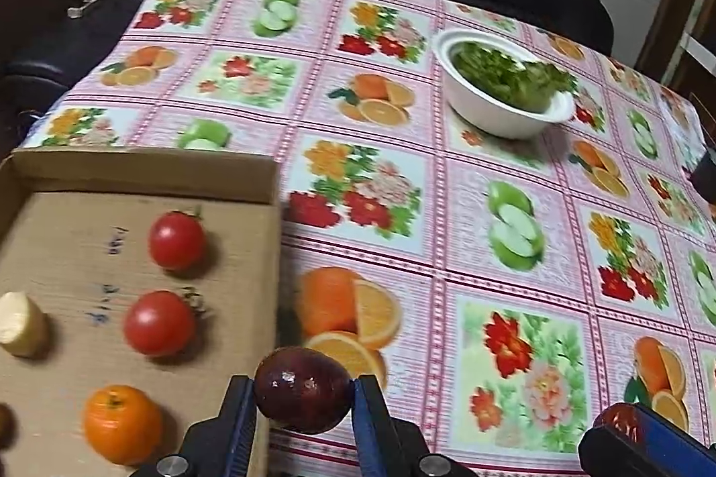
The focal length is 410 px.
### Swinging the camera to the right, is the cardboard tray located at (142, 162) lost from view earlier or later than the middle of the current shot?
earlier

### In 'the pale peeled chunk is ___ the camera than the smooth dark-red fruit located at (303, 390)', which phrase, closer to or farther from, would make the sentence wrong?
closer to

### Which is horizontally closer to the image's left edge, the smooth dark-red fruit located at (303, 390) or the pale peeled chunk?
the pale peeled chunk

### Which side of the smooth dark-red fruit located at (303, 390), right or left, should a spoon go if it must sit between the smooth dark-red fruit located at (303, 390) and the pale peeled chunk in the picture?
left

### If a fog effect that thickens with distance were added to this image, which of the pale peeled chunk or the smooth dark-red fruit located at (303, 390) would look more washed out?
the pale peeled chunk

